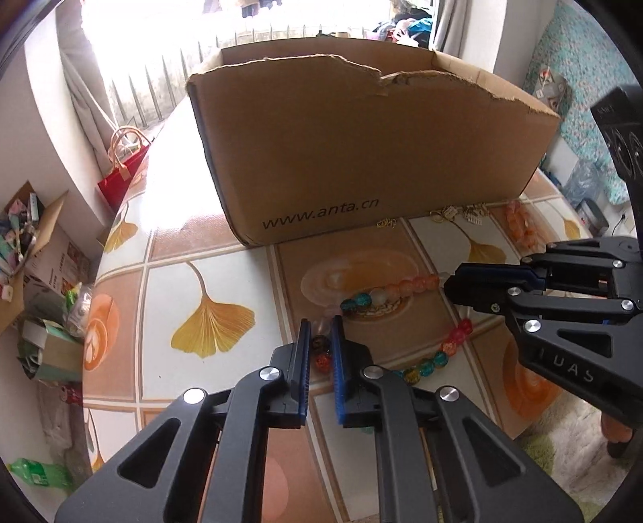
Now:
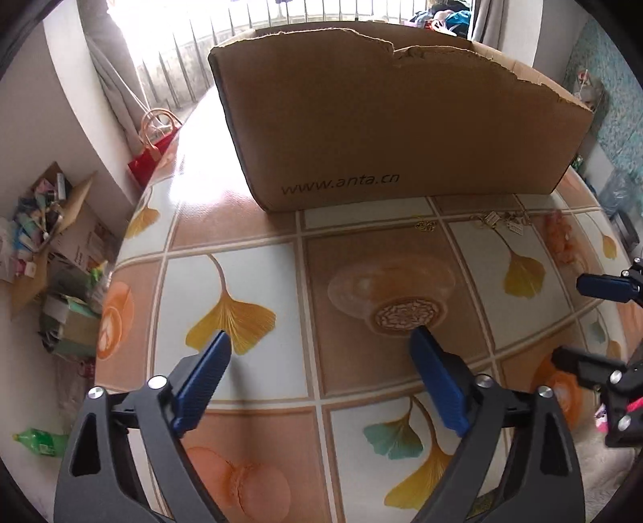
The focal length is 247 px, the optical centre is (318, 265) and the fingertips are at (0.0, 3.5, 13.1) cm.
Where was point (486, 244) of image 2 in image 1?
[446, 236]
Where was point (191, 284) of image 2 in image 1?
[172, 291]
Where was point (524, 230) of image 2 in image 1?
[482, 221]
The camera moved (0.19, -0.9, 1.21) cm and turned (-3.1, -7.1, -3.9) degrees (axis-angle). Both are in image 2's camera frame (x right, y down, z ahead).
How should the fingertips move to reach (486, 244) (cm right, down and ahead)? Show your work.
Same point in image 1: (446, 236)
Lens distortion: too large to triangulate
Depth ~ 14.1 cm
Right of the camera ~ 11.5 cm
Down from the camera ~ -1.4 cm
Offset = (right, down, depth) - fingertips = (11.5, -1.4, 14.1) - (0.0, 3.5, 13.1) = (11.5, -4.9, 1.0) cm
Between the fingers? no
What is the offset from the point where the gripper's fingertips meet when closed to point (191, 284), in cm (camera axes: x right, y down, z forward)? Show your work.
Same point in image 1: (172, 291)
Lens distortion: too large to triangulate
Depth ~ 14.0 cm
Right of the camera ~ -8.0 cm
Down from the camera ~ 1.2 cm
Offset = (right, down, depth) - fingertips = (-8.0, 1.2, 14.0) - (0.0, 3.5, 13.1) = (-8.0, -2.3, 0.9) cm
Between the fingers? no
